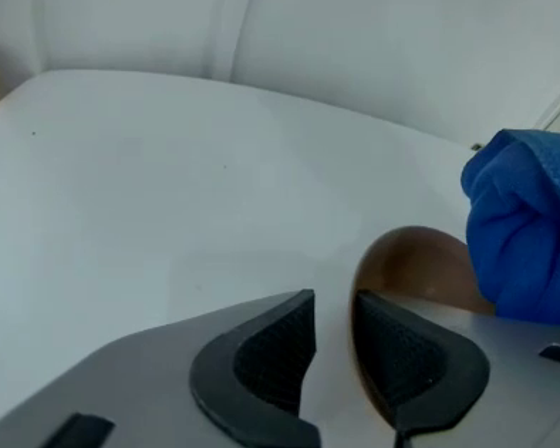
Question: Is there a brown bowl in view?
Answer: yes

